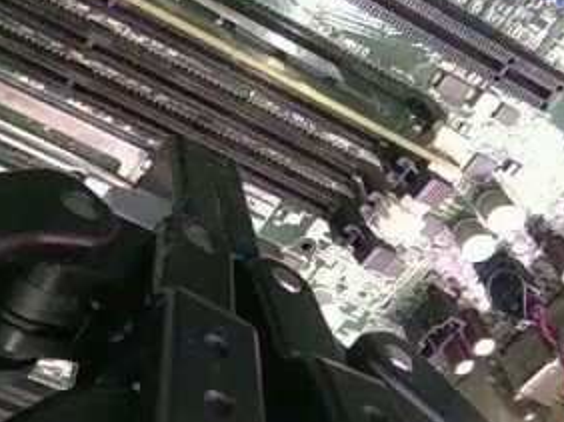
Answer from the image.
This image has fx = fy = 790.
[request] Which one is more distant from the lens: point x=521, y=389 or point x=487, y=25?
[reply] point x=521, y=389
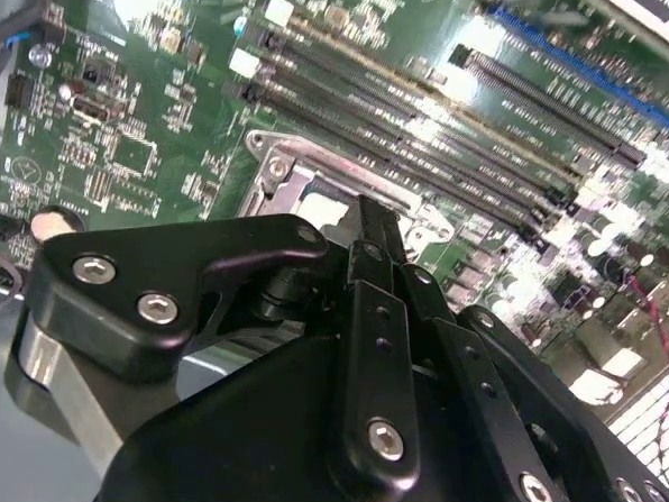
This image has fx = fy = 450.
[request] Which one is more distant from the lens: point x=558, y=144 or point x=263, y=54?
[reply] point x=558, y=144
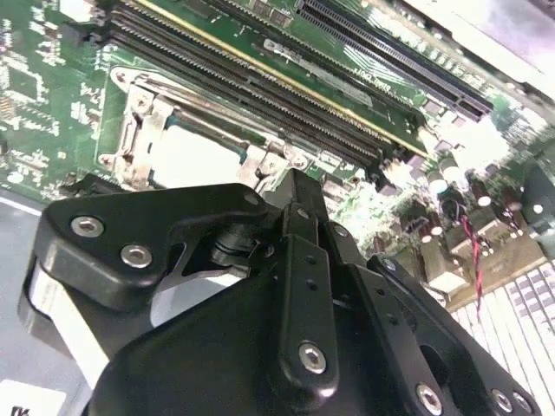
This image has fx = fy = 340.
[request] Which one is more distant from the lens: point x=220, y=61 or point x=336, y=178?
[reply] point x=336, y=178
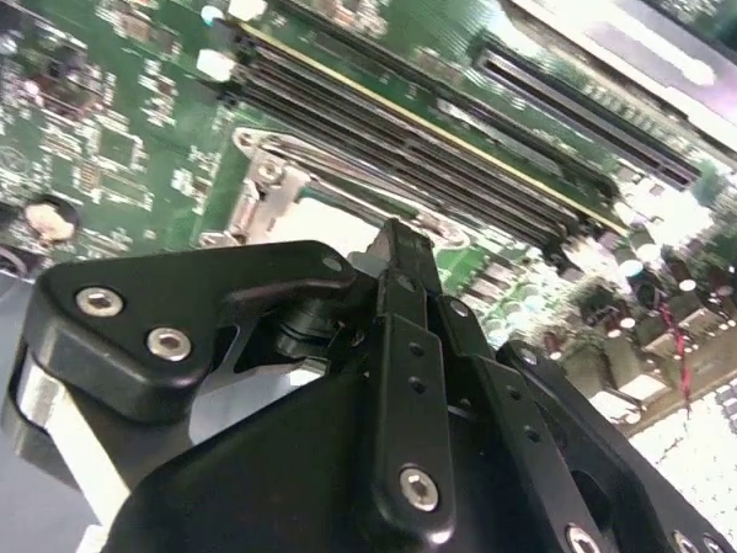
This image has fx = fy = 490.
[request] Which one is more distant from the lens: point x=290, y=222 or point x=144, y=30?
[reply] point x=290, y=222
